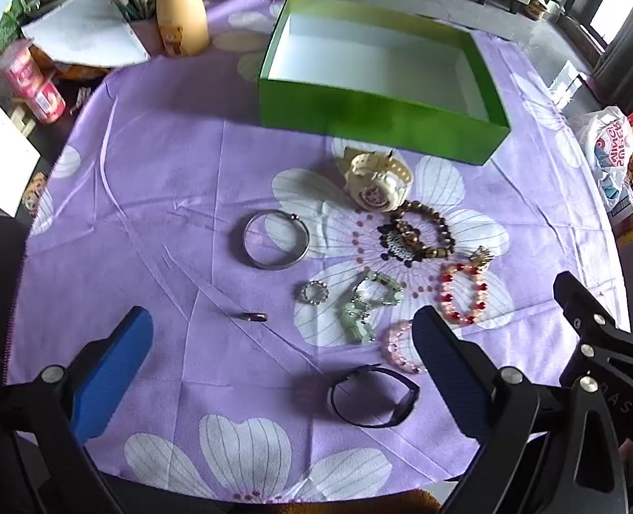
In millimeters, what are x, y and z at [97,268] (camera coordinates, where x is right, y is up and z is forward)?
(-209, -17, 257)

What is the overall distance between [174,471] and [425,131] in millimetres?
406

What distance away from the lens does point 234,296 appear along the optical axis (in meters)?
0.27

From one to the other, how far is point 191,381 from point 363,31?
484 mm

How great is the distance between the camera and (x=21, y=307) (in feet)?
0.75

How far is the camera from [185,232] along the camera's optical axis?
0.28 m

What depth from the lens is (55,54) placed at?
0.22 meters

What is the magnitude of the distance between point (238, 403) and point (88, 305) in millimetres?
167

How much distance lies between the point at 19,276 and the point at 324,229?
0.34m

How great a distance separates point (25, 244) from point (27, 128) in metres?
0.20

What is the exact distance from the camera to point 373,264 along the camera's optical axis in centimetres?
29.3

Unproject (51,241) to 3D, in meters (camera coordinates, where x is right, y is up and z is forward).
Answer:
(-0.282, 0.007, 0.256)

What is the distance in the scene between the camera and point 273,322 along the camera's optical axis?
10.49 inches

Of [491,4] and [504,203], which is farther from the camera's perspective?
[491,4]

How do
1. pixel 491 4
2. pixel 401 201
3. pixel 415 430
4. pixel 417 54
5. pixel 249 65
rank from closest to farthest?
pixel 415 430
pixel 401 201
pixel 249 65
pixel 417 54
pixel 491 4

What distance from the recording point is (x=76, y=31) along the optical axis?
0.27 meters

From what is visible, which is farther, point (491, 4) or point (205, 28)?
point (491, 4)

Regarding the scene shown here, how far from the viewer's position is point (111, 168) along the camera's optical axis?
0.29 meters

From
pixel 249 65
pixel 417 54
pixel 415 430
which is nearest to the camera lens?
pixel 415 430

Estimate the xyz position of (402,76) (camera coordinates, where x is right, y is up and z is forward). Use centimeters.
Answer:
(12.7, 24.4, 38.1)

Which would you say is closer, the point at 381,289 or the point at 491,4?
the point at 381,289

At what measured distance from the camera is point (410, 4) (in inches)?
48.09

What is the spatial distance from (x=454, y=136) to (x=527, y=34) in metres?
2.10
